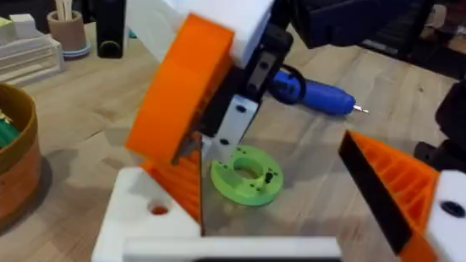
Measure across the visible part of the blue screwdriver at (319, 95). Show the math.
Physical size ≈ 4.6 cm
Opposite edges: (316, 110), (323, 84)
Size in the image = √((323 − 316)² + (110 − 84)²) = 27 px
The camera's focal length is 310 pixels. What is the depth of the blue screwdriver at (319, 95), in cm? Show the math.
Distance = focal length × physical size ÷ size in the image = 310 × 4.6 ÷ 27 = 52.8 cm
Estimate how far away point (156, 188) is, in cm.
10.9
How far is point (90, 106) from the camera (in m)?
0.46
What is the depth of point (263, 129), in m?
0.48
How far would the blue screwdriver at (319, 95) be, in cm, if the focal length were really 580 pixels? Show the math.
Distance = focal length × physical size ÷ size in the image = 580 × 4.6 ÷ 27 = 98.8 cm
